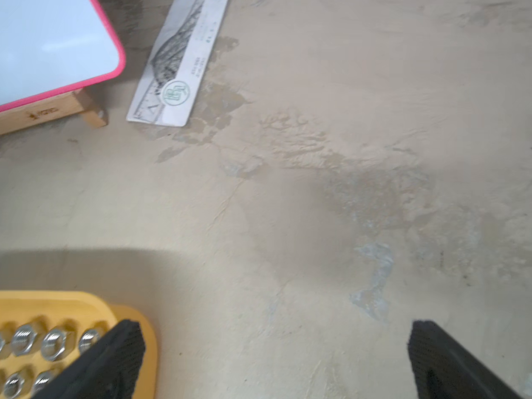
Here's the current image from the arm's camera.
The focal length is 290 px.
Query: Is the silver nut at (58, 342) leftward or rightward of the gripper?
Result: Left
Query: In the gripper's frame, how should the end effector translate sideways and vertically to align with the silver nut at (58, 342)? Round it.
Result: 0.20 m left and 0.16 m down
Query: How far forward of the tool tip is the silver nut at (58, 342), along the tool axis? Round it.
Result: 0.11 m
